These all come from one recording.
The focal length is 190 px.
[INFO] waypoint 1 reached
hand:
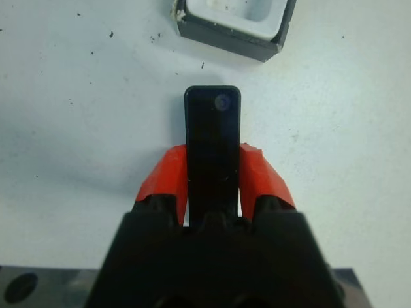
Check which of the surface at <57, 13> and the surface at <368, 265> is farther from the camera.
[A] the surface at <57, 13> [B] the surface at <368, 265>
B

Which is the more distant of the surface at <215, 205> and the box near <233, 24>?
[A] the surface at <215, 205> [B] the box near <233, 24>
A

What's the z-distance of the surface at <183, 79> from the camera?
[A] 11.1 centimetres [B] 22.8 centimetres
A

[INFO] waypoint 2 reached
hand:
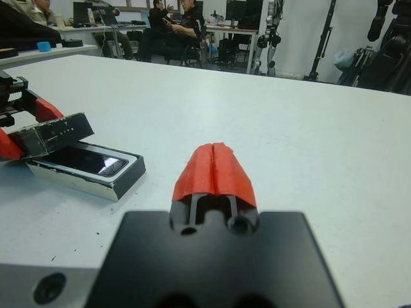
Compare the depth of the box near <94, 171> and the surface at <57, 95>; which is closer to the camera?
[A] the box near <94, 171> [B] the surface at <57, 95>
A

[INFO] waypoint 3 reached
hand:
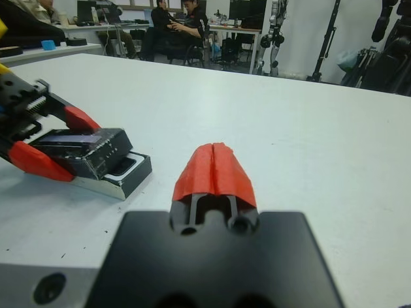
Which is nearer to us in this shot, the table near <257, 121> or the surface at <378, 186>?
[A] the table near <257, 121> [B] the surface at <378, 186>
B

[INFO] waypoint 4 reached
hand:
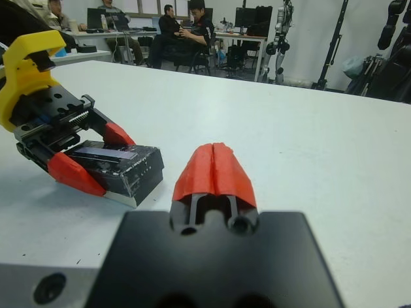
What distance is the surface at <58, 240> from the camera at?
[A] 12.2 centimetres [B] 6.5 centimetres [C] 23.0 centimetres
A

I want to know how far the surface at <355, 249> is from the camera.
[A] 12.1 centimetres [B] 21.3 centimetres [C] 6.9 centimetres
A

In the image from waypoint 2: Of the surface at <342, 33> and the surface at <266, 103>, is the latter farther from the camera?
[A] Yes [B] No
B

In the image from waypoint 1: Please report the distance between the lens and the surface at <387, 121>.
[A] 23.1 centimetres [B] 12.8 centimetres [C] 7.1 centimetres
B

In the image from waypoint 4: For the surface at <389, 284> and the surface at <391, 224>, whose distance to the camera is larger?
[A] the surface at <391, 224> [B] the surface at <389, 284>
A

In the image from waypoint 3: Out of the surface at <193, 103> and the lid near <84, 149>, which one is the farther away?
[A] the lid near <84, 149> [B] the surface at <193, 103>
B

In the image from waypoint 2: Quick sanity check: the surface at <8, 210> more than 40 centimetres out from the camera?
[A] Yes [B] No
B

